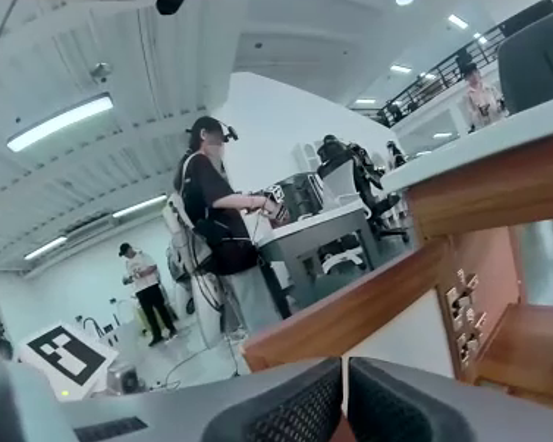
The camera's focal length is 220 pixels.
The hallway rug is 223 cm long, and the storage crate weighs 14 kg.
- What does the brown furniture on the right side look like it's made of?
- It looks like it's made of wood.
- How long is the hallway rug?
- The hallway rug is 223 cm long.
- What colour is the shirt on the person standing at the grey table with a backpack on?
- Black
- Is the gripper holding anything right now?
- No, the gripper doesn't appear to be holding anything.
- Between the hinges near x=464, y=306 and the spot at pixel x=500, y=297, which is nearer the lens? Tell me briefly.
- Closer: the hinges near x=464, y=306
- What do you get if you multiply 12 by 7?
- Multiplying 12 by 7 gives 84.
